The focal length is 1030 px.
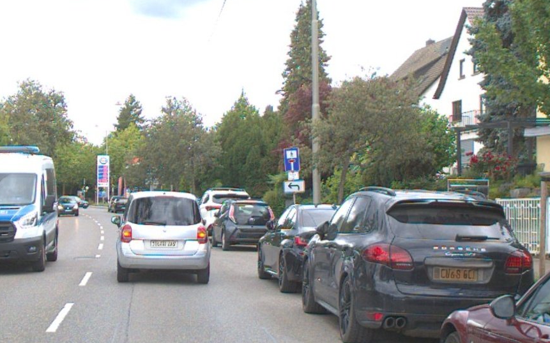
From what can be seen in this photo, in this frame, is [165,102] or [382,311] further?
[165,102]

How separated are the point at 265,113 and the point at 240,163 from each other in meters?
6.39

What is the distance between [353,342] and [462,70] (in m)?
61.5

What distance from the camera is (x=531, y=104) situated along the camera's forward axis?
45.9ft

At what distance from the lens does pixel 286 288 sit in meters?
17.1

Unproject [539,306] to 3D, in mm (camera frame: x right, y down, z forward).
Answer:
(1610, 788, 6468)

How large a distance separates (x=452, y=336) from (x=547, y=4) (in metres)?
7.13

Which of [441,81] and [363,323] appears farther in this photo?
[441,81]

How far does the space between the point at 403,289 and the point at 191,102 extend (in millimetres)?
67291

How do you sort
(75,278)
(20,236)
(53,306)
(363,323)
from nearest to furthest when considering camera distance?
(363,323)
(53,306)
(75,278)
(20,236)

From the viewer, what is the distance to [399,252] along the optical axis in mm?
10559

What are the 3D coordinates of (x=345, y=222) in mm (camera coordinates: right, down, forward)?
(847, 593, 12585)

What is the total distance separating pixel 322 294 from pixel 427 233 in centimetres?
245

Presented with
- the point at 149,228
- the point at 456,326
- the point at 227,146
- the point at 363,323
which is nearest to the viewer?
the point at 456,326

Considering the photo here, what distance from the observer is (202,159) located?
66662 millimetres

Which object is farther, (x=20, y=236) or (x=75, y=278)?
(x=20, y=236)

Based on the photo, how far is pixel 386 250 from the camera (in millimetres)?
10662

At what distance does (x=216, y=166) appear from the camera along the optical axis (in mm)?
67495

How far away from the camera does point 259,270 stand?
21.8 meters

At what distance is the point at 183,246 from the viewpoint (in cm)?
1729

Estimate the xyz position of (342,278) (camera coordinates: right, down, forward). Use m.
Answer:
(0.77, 1.17, 11.95)

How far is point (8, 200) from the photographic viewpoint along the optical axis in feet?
71.2

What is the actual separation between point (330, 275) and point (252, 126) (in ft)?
191
